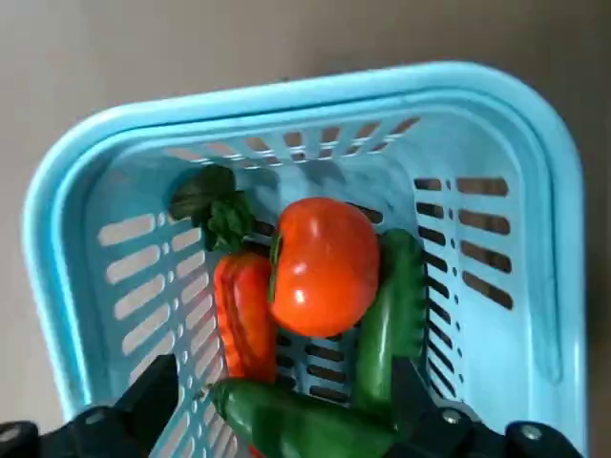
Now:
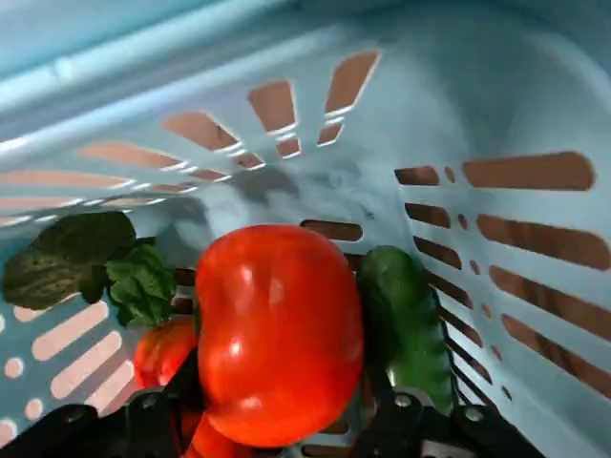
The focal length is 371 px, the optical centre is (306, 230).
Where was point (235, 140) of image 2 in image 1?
[334, 139]
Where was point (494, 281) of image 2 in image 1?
[461, 251]
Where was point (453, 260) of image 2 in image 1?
[441, 240]
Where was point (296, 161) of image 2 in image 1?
[349, 160]
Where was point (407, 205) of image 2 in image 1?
[417, 203]
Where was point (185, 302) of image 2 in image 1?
[249, 243]
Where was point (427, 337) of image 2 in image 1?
[414, 293]
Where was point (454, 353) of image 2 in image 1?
[430, 309]
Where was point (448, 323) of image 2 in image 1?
[430, 287]
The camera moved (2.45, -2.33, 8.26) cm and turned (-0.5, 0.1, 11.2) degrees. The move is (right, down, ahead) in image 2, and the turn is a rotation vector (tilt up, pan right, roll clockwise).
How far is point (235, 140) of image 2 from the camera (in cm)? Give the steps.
In image 1: (334, 139)
Lens distortion: small
Without the rotation = (334, 139) rotated by (0.5, -0.1, -11.2) degrees = (315, 132)
Shift in x = 315 - 235 = 80 px
Pixels from centre = 315 - 306 = 9 px
Depth = (focal length · move right - pixels from centre · move ahead) / shift = (371 · 2.45 - 9 · 8.26) / 80 = (908.95 - 74.34) / 80 = 834.61 / 80 = 10.4 cm
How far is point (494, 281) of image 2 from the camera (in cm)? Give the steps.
In image 1: (461, 251)
Lens distortion: small
Without the rotation = (461, 251) rotated by (0.5, -0.1, -11.2) degrees = (461, 217)
Shift in y = 217 - 281 = -64 px
Pixels from centre = 217 - 230 = -13 px
Depth = (focal length · move down - pixels from centre · move ahead) / shift = (371 · (-2.33) - (-13) · 8.26) / (-64) = (-864.43 - (-107.38)) / (-64) = -757.05 / (-64) = 11.8 cm
